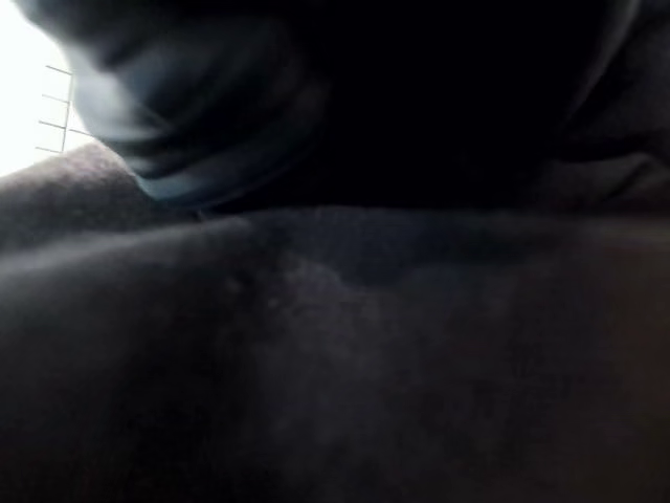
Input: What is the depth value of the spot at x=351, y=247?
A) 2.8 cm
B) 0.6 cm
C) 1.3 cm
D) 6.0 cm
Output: D)
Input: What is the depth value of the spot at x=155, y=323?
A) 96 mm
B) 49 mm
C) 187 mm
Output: B)
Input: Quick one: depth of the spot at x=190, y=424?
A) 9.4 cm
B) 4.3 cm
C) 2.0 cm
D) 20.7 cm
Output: B)
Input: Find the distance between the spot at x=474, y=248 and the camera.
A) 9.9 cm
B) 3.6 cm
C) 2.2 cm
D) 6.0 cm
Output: D)
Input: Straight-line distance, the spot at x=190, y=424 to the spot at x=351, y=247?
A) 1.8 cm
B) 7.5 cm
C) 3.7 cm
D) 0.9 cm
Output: C)
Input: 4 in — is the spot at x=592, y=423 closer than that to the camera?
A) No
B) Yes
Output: B)
